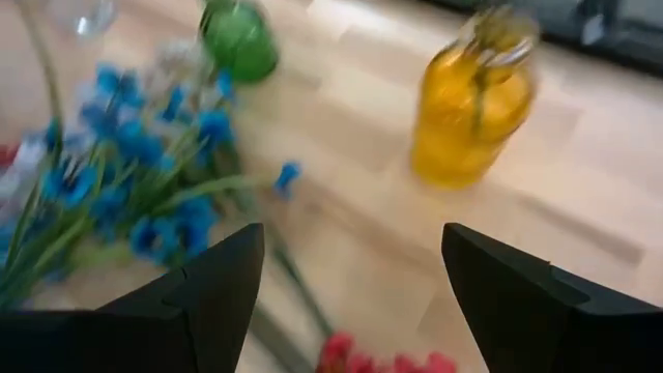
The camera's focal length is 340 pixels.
distance from camera to the yellow vase at (471, 104): 18cm
the surface at (422, 259) depth: 24cm
farther one between the surface at (230, 313) and the surface at (464, 140): The surface at (464, 140)
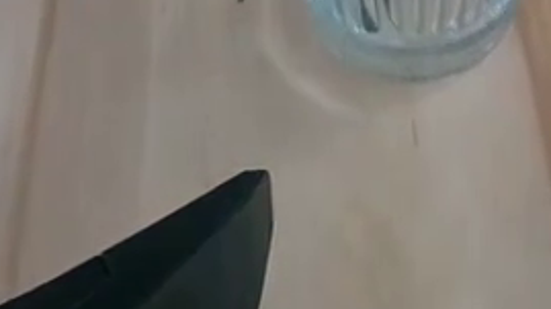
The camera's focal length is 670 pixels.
distance from camera to the surface at (9, 58): 22cm
the surface at (214, 205) depth: 9cm
